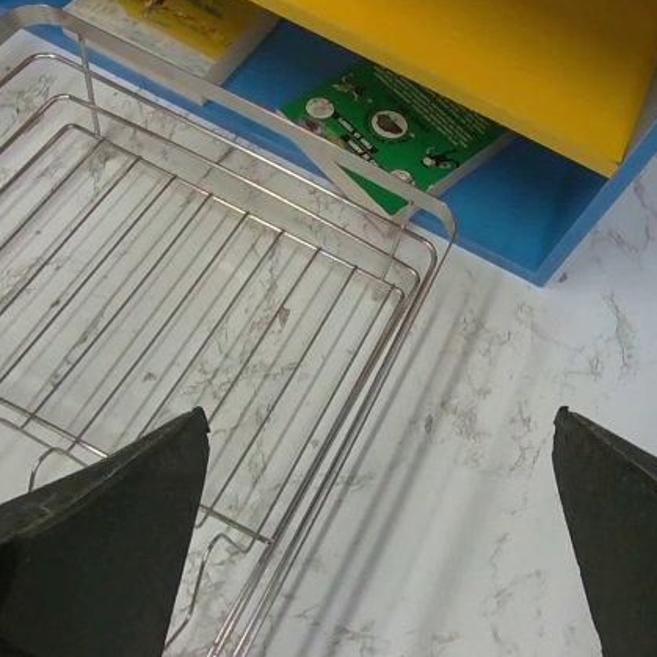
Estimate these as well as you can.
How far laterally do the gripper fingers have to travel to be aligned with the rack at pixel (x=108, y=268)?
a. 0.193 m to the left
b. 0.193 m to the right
a
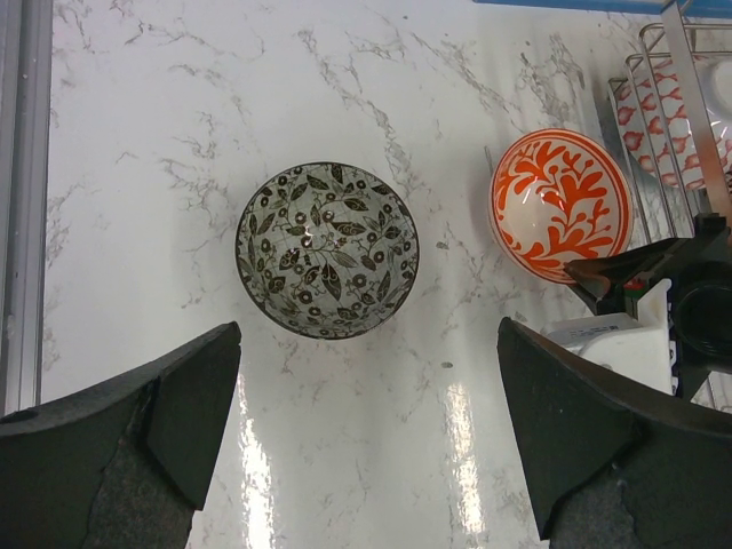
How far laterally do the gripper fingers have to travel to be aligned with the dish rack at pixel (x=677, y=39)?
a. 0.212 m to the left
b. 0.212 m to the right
b
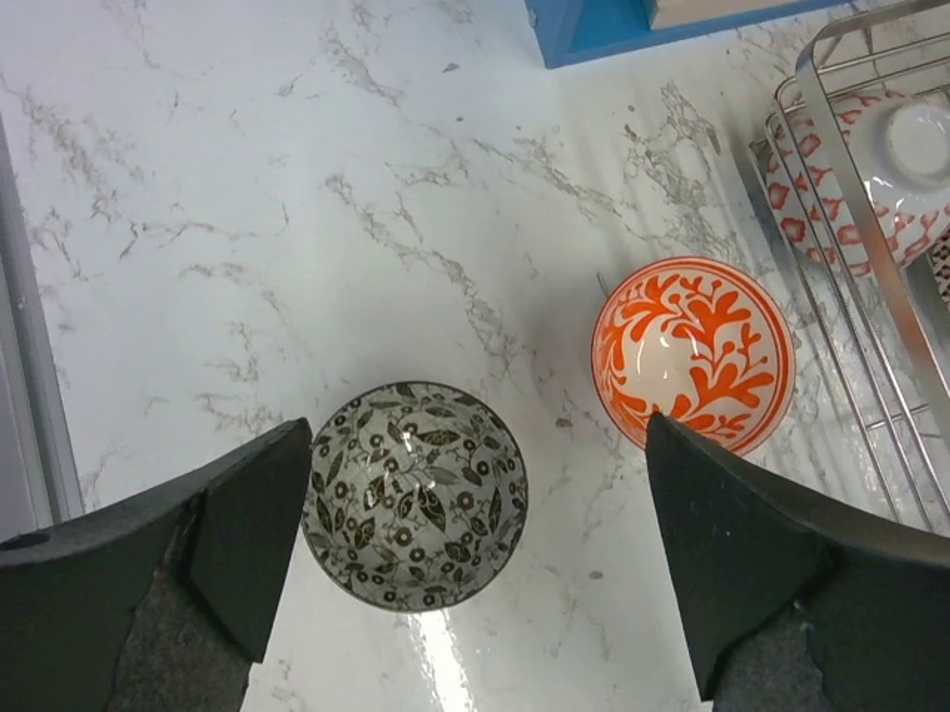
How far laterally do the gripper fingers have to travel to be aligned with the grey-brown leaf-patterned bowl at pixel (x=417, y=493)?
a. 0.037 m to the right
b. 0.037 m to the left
b
